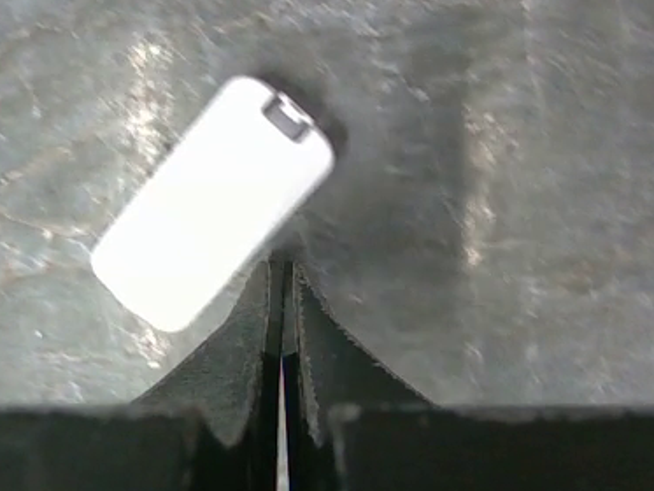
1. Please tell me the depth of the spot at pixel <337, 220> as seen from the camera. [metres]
0.149 metres
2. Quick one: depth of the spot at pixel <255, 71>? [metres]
0.141 metres
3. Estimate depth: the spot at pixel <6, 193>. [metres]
0.154 metres
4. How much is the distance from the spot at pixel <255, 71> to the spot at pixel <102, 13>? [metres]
0.035 metres
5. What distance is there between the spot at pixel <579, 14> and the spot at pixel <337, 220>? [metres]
0.063 metres
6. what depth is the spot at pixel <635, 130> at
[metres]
0.138 metres
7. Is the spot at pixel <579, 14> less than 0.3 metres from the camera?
Yes
